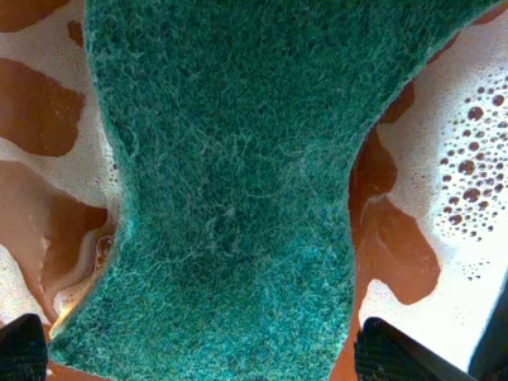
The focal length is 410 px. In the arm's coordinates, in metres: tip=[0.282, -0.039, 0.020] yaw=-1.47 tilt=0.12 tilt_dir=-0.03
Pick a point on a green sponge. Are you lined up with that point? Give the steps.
Green sponge: at (224, 181)
Going straight down, the gripper lands at: (198, 338)
Offset right in the picture: about 0.006 m
Offset up in the picture: about 0.039 m
Picture right, in the arm's axes = (cos(yaw), sin(yaw)) = (cos(-1.47), sin(-1.47)) = (0.101, -0.995)
Picture up, in the arm's axes = (-sin(yaw), cos(yaw)) = (0.995, 0.101)
Move = offset right * picture right + offset up * picture up = 0.006 * (0.101, -0.995) + 0.039 * (0.995, 0.101) = (0.039, -0.002) m
Goal = tip + move = (0.282, -0.039) + (0.039, -0.002) = (0.321, -0.041) m
Length of the move = sqrt(0.039^2 + (-0.002)^2) = 0.039 m
Lined up (within 0.02 m)? 0.039 >= 0.02, so no
